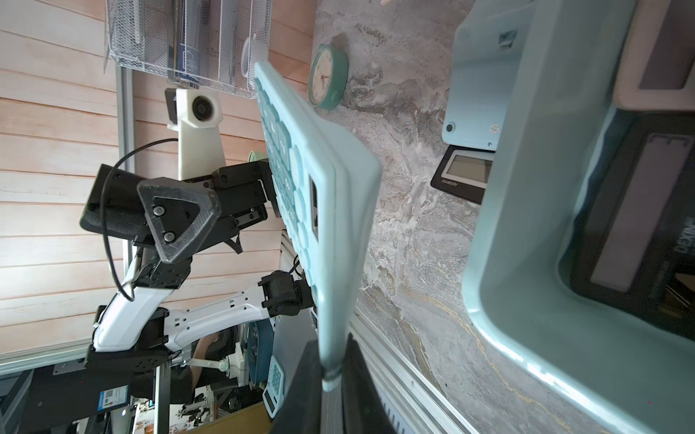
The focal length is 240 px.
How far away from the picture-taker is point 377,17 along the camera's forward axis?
445 mm

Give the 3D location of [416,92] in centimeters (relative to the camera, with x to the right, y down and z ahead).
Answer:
(12.7, -17.3, 37.2)

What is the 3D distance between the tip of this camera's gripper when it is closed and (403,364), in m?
0.368

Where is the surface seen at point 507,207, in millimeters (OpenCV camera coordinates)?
(103, -4, 144)

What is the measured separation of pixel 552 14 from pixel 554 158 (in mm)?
77

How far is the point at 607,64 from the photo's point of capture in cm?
15.9

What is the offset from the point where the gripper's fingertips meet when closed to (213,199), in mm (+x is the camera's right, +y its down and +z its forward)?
(-87, -60, 80)

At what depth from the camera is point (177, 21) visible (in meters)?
0.546

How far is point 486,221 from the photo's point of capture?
14.5cm

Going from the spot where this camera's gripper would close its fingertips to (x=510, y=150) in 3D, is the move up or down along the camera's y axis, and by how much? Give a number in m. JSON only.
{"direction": "up", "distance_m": 0.083}

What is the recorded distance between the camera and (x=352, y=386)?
0.068 m

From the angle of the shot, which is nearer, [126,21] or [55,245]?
[126,21]

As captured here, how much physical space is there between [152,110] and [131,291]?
0.500 meters

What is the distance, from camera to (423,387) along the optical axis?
362mm

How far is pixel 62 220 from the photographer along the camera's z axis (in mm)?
597

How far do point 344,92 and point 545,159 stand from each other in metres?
0.464

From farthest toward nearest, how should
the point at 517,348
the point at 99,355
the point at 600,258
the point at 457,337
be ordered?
1. the point at 99,355
2. the point at 457,337
3. the point at 600,258
4. the point at 517,348

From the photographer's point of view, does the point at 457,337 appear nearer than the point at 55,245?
Yes

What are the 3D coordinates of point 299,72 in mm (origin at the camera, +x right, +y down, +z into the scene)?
(-104, -410, 752)

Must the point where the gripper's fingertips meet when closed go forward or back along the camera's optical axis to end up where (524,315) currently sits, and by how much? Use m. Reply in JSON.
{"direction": "forward", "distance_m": 0.055}

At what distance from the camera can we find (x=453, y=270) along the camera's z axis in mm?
322

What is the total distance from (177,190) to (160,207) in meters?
0.022

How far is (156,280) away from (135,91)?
0.528 metres

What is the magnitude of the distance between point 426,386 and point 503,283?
0.906 feet

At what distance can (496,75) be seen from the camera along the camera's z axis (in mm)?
234

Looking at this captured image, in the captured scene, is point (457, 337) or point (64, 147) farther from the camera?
point (64, 147)

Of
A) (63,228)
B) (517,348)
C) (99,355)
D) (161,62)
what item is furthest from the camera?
(63,228)
